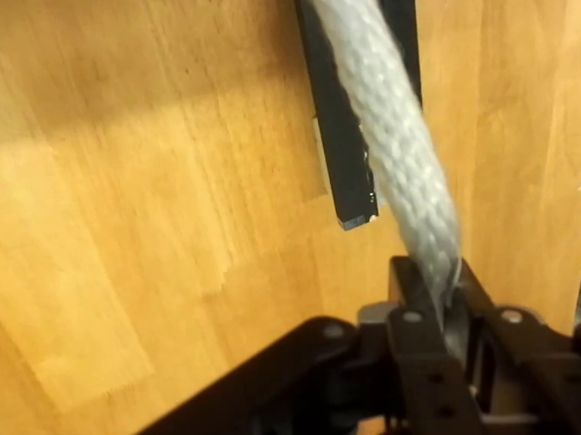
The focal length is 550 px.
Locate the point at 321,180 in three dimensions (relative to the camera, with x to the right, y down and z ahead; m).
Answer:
(0.024, -0.029, 0.425)

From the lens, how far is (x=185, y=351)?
0.465m

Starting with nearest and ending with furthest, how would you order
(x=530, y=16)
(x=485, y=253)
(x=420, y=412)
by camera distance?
(x=420, y=412) → (x=530, y=16) → (x=485, y=253)

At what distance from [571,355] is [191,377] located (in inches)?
16.55

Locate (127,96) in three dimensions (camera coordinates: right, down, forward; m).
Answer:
(-0.099, -0.074, 0.350)

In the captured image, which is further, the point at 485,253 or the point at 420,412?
the point at 485,253

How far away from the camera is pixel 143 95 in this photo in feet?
1.156

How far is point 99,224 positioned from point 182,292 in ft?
0.280

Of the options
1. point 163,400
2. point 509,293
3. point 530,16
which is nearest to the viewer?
point 530,16

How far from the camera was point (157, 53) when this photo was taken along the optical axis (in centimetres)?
34.3

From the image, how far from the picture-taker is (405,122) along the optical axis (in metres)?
0.141

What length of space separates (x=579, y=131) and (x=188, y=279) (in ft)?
1.209

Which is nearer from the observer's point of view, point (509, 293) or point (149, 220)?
point (149, 220)

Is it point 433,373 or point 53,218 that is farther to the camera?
point 53,218

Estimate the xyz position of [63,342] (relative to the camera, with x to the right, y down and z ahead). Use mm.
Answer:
(-167, 93, 422)

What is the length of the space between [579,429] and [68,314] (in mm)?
391

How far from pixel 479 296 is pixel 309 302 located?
0.352 meters

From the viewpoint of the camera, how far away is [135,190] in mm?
381

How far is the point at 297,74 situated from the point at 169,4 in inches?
3.59

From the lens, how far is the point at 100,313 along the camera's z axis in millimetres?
419

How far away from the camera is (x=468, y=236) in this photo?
0.508 m

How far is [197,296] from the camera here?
44.0cm

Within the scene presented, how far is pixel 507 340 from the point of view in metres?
0.114
